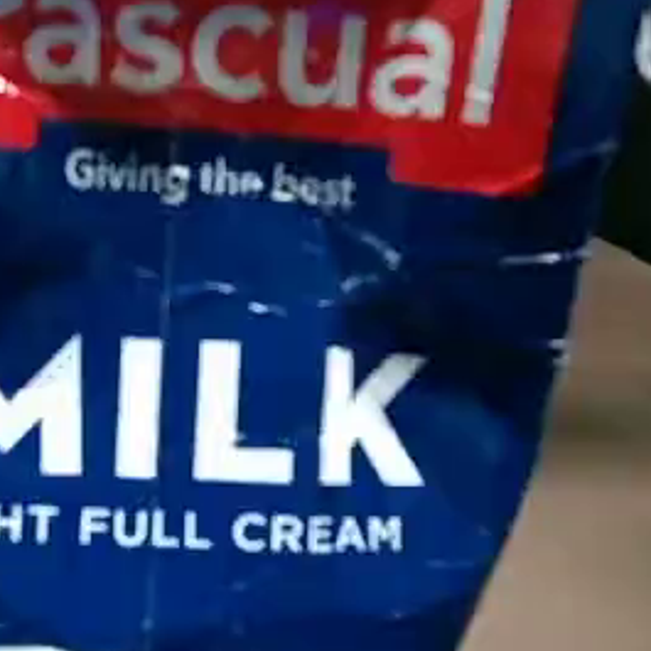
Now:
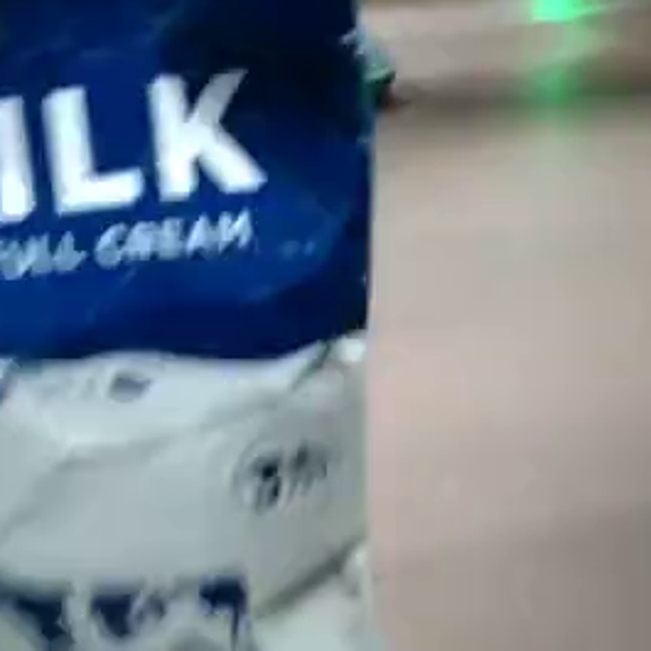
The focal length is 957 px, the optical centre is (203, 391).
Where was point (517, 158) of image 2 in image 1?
hidden
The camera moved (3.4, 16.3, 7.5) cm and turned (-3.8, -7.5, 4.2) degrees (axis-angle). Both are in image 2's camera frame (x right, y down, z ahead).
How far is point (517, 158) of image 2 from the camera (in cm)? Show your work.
Same point in image 1: hidden, so can't triangulate
Depth: about 52.7 cm
